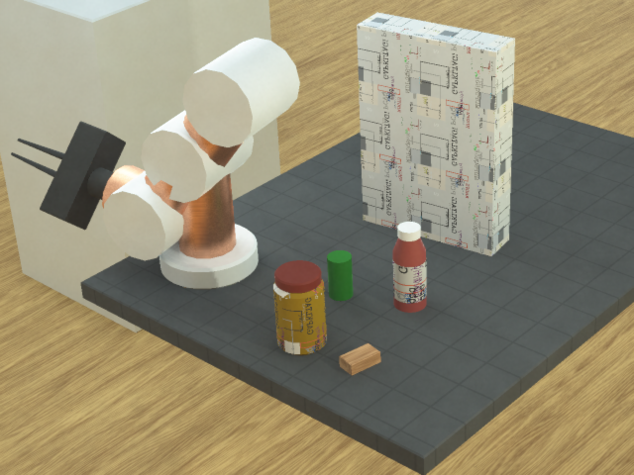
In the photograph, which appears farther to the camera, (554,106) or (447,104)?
(554,106)

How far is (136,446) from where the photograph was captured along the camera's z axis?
2.74 m

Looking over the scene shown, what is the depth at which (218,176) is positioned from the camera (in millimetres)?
1784

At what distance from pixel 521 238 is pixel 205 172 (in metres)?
0.49

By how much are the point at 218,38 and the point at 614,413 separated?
1.21 metres

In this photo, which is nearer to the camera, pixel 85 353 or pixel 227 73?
pixel 227 73

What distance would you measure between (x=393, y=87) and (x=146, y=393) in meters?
1.28

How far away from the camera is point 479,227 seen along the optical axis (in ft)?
6.17

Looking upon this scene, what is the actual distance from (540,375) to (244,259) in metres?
0.45

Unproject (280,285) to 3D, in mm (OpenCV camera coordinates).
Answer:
(-45, 60, 1655)

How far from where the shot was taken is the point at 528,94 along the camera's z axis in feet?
13.71

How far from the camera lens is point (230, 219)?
1.85 metres

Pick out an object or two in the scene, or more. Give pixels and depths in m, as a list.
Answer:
- jar (299,308): 1.658 m
- block (360,359): 1.659 m

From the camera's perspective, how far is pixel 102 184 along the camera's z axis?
189.5 centimetres

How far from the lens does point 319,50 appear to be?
4.58 meters

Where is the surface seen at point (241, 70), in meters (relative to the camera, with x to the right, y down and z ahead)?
(-0.096, -0.212, 1.670)

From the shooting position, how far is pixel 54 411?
285.9cm

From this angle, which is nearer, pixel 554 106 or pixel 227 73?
pixel 227 73
